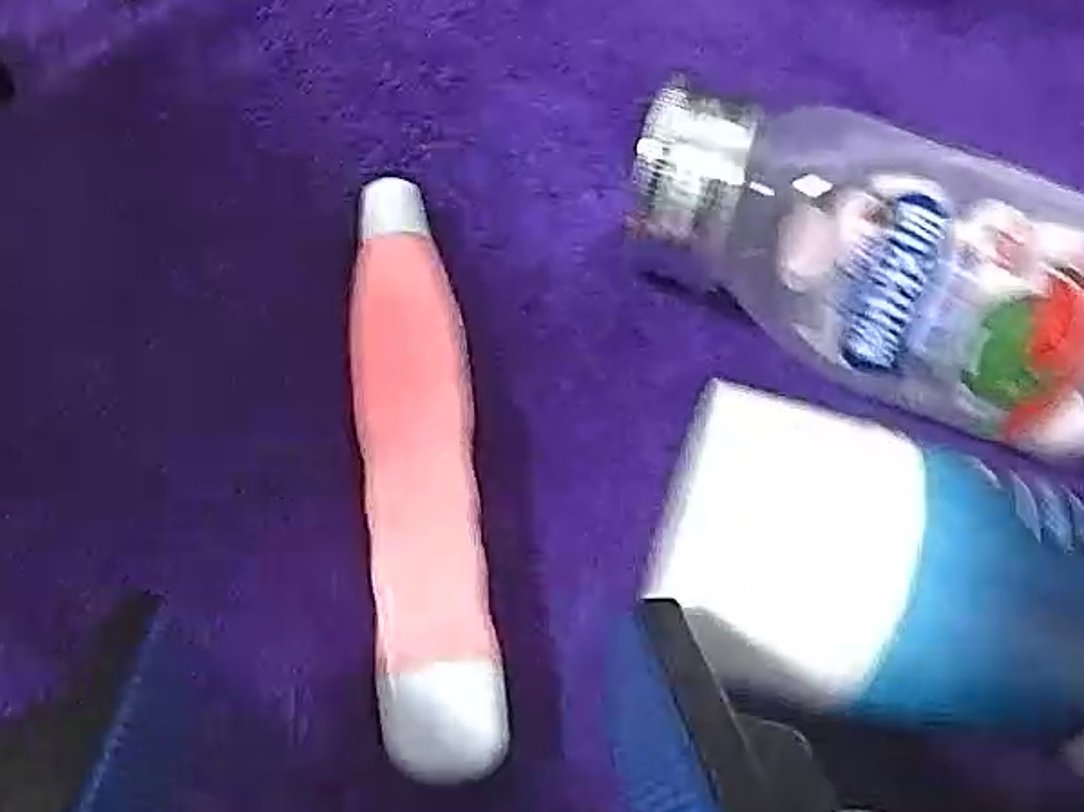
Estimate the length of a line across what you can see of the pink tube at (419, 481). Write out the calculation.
Physical size ≈ 1.6 cm
Edge pixels: (360, 487), (477, 476)
Size in the image = sqrt((477 - 360)^2 + (487 - 476)^2) = 118 px
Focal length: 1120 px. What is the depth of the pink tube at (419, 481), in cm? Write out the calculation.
Distance = focal length * physical size / size in the image = 1120 * 1.6 / 118 = 15.2 cm
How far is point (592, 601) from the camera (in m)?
0.151
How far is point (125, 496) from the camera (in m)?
0.162
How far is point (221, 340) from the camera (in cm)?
17.3
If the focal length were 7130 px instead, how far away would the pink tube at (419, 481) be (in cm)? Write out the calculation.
Distance = focal length * physical size / size in the image = 7130 * 1.6 / 118 = 96.7 cm
